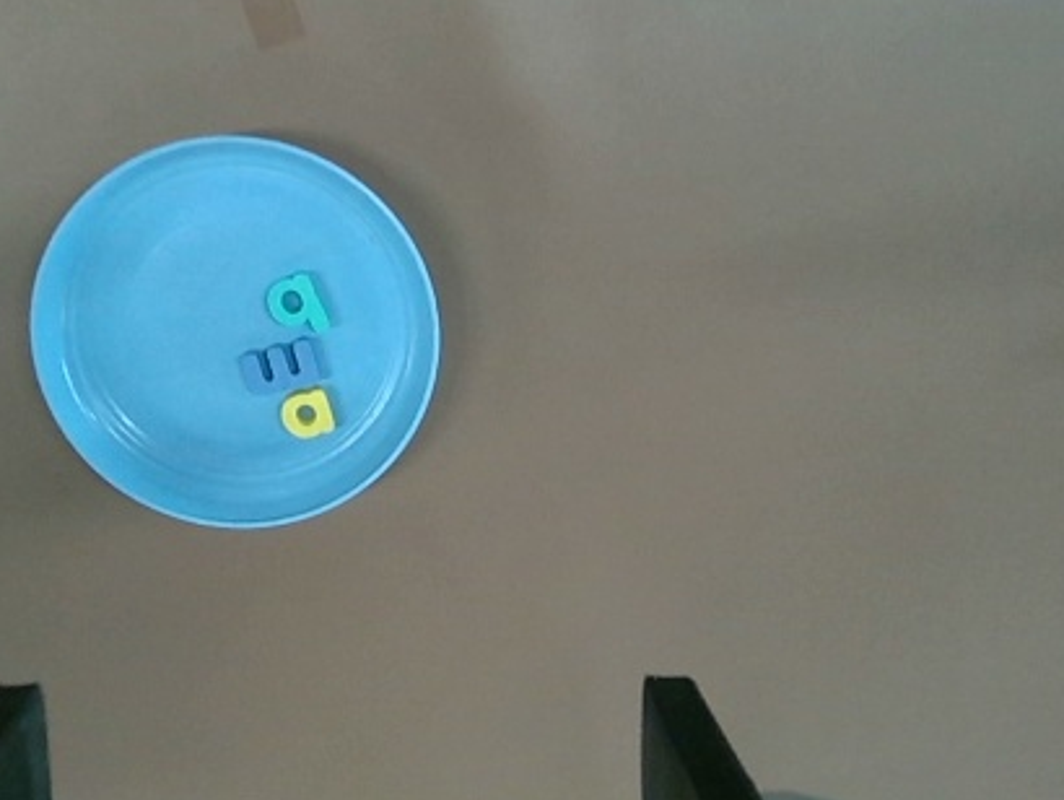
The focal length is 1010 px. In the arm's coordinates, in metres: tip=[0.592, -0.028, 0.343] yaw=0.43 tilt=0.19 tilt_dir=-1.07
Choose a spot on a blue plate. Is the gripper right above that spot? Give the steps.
Blue plate: pixel (234, 318)
Where the gripper would land: (380, 252)
Error right in the picture ≈ -0.074 m
Error up in the picture ≈ -0.032 m
Picture right, in the arm's axes = (cos(yaw), sin(yaw)) = (cos(0.43), sin(0.43)) = (0.909, 0.417)
Picture up, in the arm's axes = (-sin(yaw), cos(yaw)) = (-0.417, 0.909)
Move = error right × picture right + error up × picture up = -0.074 × (0.909, 0.417) + (-0.032) × (-0.417, 0.909) = (-0.054, -0.060) m
Goal = tip + move = (0.592, -0.028) + (-0.054, -0.060) = (0.538, -0.088) m
Distance to move = √((-0.054)² + (-0.060)²) = 0.081 m
Lined up (within 0.02 m)? 0.081 ≥ 0.02, so no
